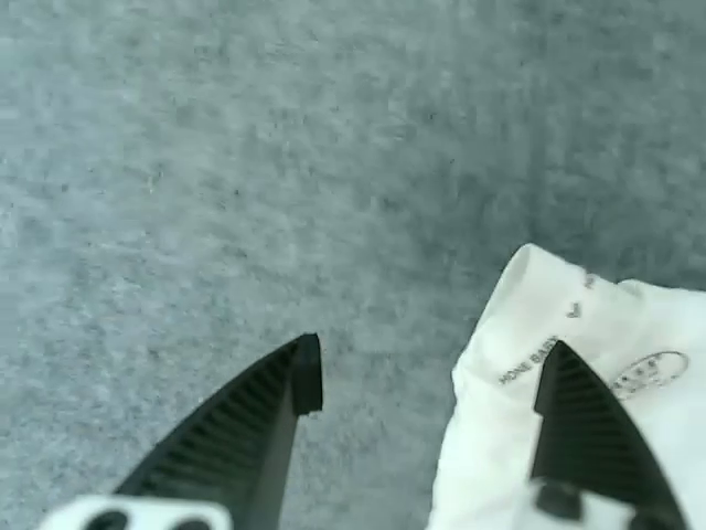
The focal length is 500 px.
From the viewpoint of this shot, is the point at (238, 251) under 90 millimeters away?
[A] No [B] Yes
[A]
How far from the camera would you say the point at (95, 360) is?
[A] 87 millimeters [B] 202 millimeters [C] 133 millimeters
[B]
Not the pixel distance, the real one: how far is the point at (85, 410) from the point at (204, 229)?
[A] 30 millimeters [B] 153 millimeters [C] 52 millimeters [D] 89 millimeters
[D]
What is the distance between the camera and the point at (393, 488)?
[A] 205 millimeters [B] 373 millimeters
[A]
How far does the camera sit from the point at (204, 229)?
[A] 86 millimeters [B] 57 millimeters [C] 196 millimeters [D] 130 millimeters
[C]
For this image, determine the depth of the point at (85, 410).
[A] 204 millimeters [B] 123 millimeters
[A]
